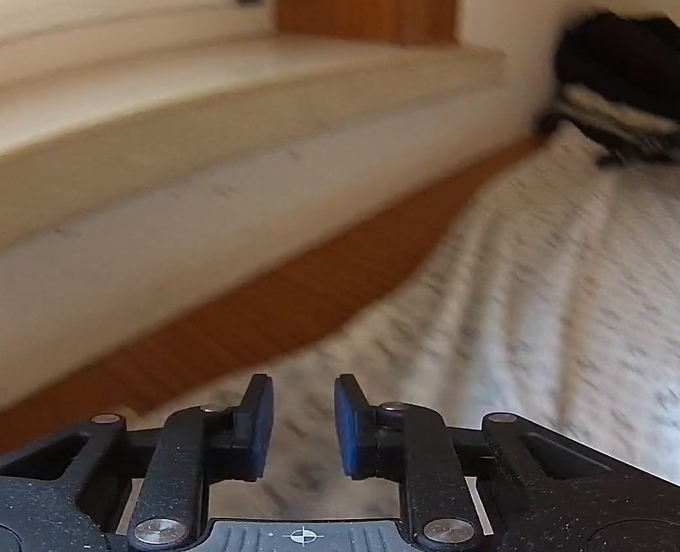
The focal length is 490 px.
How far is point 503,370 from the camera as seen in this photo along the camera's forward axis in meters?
0.205

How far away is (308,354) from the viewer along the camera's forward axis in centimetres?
20.0

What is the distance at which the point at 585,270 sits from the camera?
282 mm

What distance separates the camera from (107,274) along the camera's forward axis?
185 millimetres

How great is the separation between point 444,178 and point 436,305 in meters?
0.183

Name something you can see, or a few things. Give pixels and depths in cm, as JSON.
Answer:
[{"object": "windowsill", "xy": [96, 133], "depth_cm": 12.4}, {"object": "wooden table", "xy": [267, 318], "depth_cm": 23.2}]

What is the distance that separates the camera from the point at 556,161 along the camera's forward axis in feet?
1.460

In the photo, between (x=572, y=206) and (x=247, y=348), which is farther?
(x=572, y=206)

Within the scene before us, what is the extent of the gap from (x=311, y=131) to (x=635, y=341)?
0.648 ft

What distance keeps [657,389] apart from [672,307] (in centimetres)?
8.5

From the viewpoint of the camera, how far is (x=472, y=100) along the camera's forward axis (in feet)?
1.281

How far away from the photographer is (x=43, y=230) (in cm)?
12.1

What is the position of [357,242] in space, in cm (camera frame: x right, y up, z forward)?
(1.0, 2.0, 29.6)

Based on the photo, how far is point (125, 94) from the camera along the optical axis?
0.503 ft

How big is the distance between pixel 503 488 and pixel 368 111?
0.188 meters

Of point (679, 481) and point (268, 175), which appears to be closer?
point (679, 481)

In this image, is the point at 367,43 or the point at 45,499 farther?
the point at 367,43

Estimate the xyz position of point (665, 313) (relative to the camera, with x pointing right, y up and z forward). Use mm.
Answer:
(197, -23, 250)
